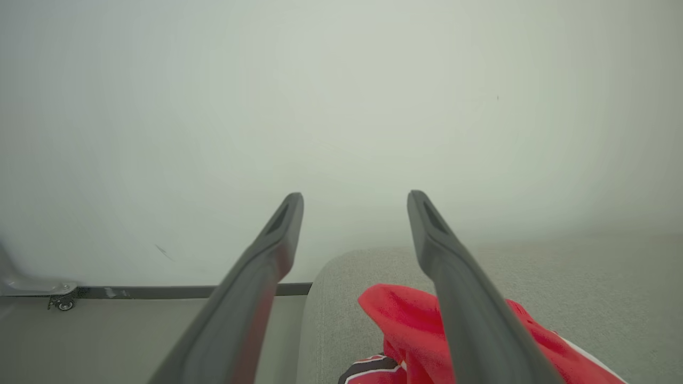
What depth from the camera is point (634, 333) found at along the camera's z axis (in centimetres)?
31.9

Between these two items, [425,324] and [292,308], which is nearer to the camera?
[425,324]

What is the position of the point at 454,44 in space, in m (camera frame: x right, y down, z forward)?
(0.243, -0.363, 0.566)

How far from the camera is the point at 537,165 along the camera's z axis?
702mm

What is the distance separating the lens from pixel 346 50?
1.870 ft

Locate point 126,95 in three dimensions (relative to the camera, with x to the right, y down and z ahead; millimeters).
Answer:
(-497, -268, 598)

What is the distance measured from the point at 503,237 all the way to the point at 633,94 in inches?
18.55

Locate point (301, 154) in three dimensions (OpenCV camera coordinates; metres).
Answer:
(-0.103, -0.145, 0.674)

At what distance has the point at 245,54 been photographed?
0.569 metres

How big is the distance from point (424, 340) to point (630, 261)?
21.32 inches

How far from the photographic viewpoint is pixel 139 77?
58.3 cm

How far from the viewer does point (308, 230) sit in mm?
778

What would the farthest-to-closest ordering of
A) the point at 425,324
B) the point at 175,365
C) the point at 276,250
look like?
the point at 425,324
the point at 276,250
the point at 175,365

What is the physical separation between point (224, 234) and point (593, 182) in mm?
1068

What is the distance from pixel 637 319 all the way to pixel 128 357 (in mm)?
1055

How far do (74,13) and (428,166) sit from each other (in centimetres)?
86.0

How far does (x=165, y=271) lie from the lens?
2.705ft

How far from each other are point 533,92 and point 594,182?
1.165 ft

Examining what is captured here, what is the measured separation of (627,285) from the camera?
398 millimetres

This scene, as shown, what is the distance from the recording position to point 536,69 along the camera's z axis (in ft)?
1.938

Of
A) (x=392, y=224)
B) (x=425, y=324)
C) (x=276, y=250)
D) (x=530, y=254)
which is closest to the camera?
(x=276, y=250)

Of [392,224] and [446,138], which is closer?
[446,138]

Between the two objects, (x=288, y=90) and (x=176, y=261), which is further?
(x=176, y=261)
